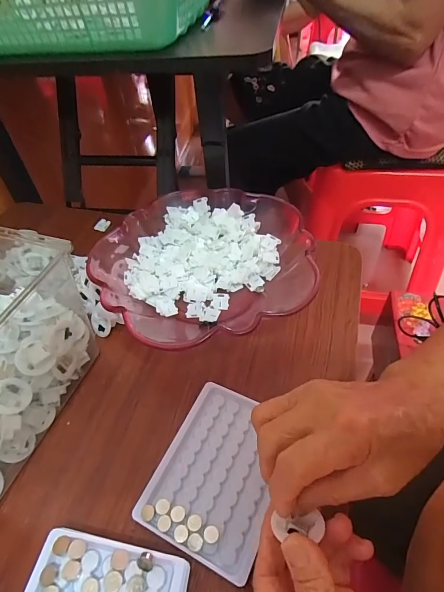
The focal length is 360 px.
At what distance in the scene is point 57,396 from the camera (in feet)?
1.14

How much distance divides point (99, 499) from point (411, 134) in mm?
726

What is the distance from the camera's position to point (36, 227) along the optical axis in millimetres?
532

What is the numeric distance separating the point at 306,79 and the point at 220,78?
0.56m

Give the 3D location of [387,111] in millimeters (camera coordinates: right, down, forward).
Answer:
(292, -326, 634)

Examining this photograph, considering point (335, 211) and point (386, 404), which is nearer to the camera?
point (386, 404)

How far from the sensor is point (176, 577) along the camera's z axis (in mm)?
230

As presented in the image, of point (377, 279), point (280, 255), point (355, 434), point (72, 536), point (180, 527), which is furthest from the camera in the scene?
point (377, 279)

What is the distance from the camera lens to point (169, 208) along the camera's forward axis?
48.6cm

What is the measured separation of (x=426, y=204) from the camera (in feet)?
2.51

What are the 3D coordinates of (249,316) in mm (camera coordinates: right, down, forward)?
(31, 23, 402)

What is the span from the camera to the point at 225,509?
0.927 feet

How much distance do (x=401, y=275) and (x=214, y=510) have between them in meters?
1.10

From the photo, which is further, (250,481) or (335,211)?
(335,211)

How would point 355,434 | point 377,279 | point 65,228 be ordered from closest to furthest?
point 355,434 → point 65,228 → point 377,279

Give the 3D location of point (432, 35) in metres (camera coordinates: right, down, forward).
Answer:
(0.328, -0.407, 0.561)

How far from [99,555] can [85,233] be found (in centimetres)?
42.6

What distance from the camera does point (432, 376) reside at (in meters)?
0.24

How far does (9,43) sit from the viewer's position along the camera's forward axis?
0.44 m

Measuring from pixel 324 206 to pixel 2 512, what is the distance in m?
0.77

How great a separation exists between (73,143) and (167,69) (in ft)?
0.83

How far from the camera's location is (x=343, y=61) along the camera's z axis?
729 mm
